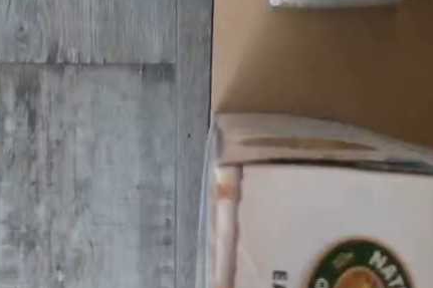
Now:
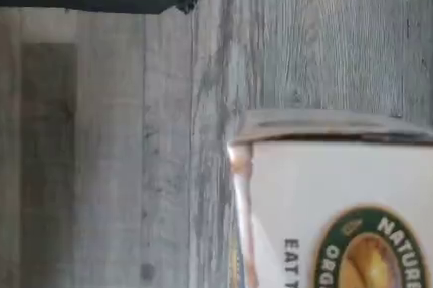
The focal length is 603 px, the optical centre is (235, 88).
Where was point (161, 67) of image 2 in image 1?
out of view
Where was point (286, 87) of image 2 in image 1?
[7, 21]
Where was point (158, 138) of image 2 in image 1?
out of view
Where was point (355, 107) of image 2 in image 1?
[109, 50]
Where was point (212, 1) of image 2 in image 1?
out of view
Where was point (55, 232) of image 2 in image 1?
out of view
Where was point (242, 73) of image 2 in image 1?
out of view
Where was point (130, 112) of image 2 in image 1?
out of view
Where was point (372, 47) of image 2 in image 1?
out of view
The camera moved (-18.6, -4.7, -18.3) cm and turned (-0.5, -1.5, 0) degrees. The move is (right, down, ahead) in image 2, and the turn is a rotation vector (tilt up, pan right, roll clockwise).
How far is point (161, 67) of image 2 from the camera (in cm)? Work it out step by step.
In image 1: out of view, so can't triangulate
Depth by eye ≈ 58.8 cm
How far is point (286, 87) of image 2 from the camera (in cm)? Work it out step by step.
In image 1: (7, 21)
Lens distortion: small
With the camera's turn undone = (7, 21) rotated by (0.5, 1.5, 0) degrees = (25, 16)
Parallax in x = 25 - 286 = -261 px
Pixels from centre = 25 - 235 = -210 px
Depth = (focal length · move right - pixels from centre · move ahead) / parallax = (603 · (-18.6) - (-210) · (-18.3)) / (-261) = (-11215.8 - 3843) / (-261) = -15058.8 / (-261) = 57.7 cm
